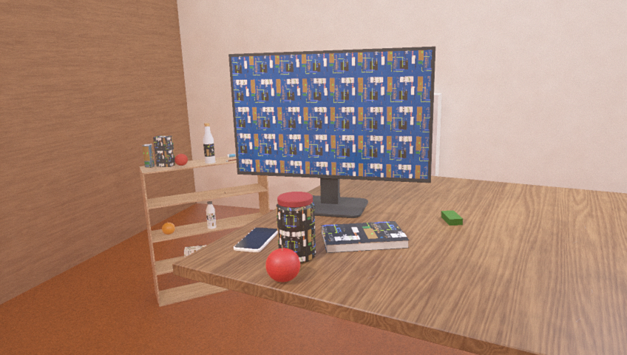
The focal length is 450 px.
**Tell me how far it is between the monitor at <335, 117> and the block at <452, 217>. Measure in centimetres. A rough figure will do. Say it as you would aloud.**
Forty-three centimetres

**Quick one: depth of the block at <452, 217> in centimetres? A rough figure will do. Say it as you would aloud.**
One hundred twenty-one centimetres

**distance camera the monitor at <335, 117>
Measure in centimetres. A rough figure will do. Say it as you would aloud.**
One hundred thirty-one centimetres

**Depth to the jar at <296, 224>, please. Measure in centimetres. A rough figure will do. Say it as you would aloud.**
Ninety-eight centimetres

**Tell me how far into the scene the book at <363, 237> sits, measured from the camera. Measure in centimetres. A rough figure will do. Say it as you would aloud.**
One hundred nine centimetres

